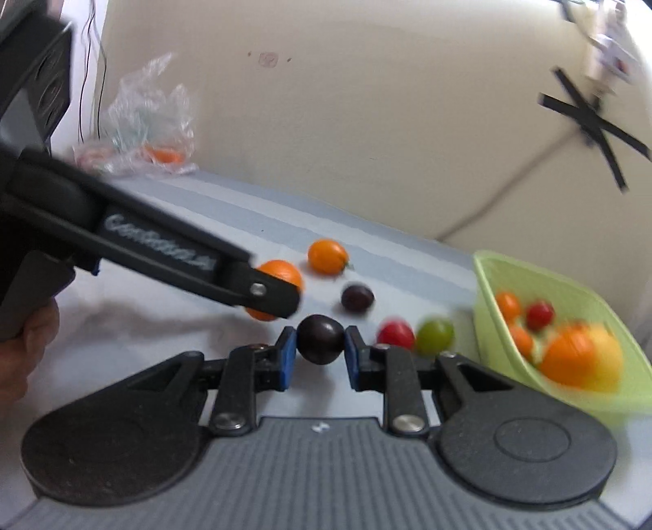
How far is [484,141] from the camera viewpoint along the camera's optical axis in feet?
1.115

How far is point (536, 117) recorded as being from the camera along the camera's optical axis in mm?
302

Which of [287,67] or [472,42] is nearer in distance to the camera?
[472,42]

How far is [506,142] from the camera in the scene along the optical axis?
1.086 feet

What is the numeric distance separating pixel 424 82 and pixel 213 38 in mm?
354

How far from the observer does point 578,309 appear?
21.8 centimetres

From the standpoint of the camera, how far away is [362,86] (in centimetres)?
36.0

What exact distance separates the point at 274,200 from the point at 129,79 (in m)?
0.377

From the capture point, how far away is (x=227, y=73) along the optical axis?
402 mm

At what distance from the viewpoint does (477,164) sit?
0.354m

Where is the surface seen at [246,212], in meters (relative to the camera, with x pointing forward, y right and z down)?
(0.359, -0.093, -0.064)

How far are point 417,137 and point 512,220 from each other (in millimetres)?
179

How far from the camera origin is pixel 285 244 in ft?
0.987

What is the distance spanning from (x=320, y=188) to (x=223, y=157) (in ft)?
0.561

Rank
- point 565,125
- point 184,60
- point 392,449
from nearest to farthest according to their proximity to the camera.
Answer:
point 392,449
point 565,125
point 184,60

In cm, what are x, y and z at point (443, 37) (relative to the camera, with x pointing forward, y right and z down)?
(29.9, 16.4, -30.7)

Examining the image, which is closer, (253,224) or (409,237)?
(253,224)

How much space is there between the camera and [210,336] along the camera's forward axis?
0.179 meters

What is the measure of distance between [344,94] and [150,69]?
1.218 feet

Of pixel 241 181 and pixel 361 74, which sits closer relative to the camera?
pixel 361 74

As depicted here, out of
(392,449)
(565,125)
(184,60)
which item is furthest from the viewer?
(184,60)

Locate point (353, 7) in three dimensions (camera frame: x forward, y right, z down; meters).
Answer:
(0.313, 0.044, -0.366)

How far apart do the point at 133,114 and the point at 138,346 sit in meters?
0.472
